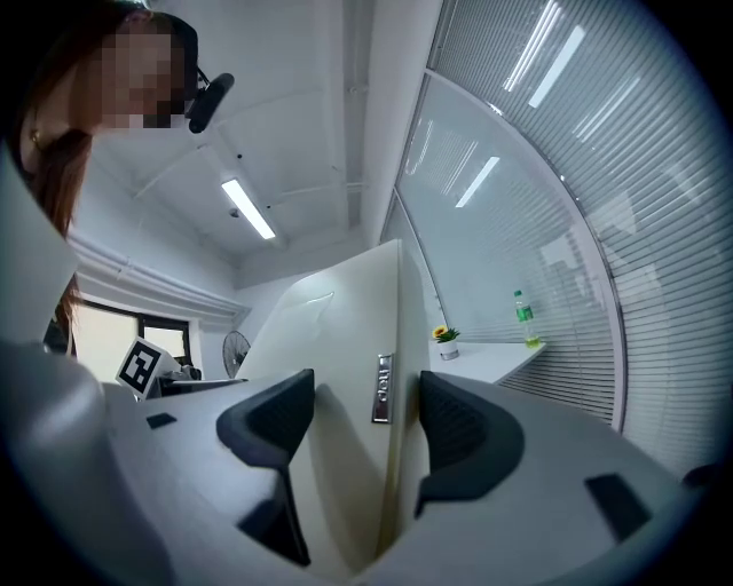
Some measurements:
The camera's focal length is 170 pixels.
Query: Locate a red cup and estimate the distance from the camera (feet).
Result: I don't see any red cup in this image.
